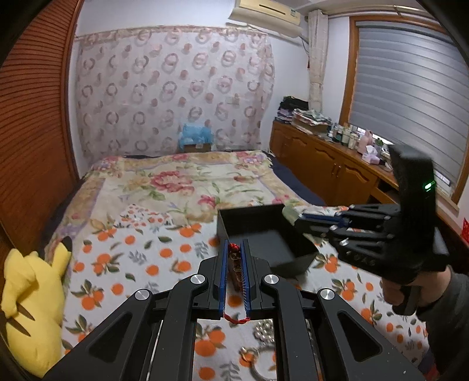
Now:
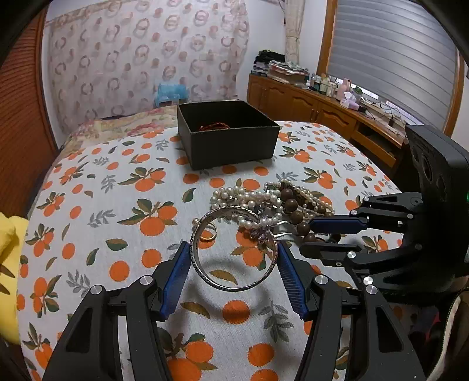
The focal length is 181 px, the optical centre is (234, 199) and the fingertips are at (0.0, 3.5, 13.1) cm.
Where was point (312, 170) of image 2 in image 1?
[338, 281]
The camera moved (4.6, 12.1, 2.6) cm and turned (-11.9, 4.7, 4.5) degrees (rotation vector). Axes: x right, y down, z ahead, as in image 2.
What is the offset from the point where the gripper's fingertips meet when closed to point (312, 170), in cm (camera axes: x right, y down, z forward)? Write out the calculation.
Match in image 1: (338, 281)
Lens distortion: too large to triangulate
Estimated depth: about 27.0 cm
Right of the camera: about 12.6 cm
Down from the camera: about -4.7 cm
From the fingertips = (right, down, depth) - fingertips = (12.6, -4.7, 27.0) - (0.0, 3.5, 13.1) = (12.6, -8.2, 13.9) cm
Between the fingers? no
